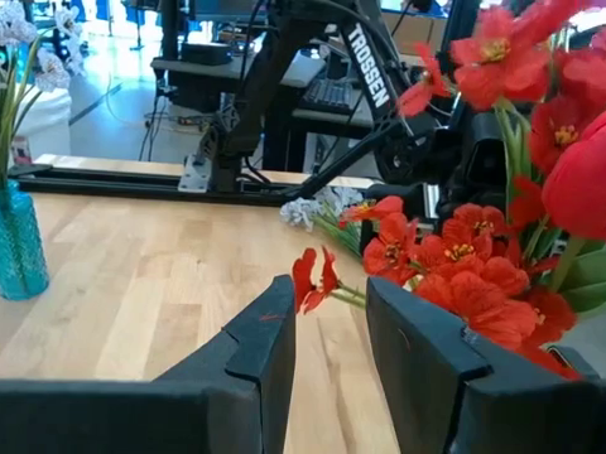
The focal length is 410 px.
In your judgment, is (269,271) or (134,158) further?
(134,158)

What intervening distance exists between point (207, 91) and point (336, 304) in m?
0.917

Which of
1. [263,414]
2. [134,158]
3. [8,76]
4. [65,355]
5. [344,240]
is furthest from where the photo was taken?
[134,158]

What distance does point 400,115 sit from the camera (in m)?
0.411

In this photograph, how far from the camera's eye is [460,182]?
0.346 m

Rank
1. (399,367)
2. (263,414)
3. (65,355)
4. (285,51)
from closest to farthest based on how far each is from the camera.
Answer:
1. (263,414)
2. (399,367)
3. (65,355)
4. (285,51)

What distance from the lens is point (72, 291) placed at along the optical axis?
495 millimetres

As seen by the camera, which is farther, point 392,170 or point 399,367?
point 392,170

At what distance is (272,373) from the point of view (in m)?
0.067

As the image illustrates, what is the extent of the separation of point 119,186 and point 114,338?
1.242ft

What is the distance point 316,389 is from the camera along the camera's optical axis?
0.414 meters

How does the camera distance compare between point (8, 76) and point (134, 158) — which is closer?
point (8, 76)

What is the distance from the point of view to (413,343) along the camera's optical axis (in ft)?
0.244

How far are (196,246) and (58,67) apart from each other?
1.028ft

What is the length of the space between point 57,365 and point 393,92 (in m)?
0.439

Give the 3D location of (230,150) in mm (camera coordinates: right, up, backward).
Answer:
(-127, 133, -712)

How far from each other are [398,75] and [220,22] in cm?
93.9

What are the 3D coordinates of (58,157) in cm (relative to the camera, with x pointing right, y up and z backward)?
(-52.3, 15.0, -85.7)

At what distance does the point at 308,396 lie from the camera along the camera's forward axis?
404 millimetres

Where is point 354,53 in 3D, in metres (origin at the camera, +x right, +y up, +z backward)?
(0.056, 0.192, -0.456)

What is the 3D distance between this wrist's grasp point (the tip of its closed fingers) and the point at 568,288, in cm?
14.5

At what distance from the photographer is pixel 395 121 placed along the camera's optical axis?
0.419m

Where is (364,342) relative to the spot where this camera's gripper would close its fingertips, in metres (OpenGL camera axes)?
(0.065, -0.116, -0.374)

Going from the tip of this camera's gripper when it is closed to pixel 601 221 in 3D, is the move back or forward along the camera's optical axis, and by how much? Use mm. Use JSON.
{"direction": "forward", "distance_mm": 58}

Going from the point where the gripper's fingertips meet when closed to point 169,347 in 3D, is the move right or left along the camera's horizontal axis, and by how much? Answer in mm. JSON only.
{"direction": "left", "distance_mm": 152}

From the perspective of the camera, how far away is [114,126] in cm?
350.2

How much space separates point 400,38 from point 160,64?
5.371ft
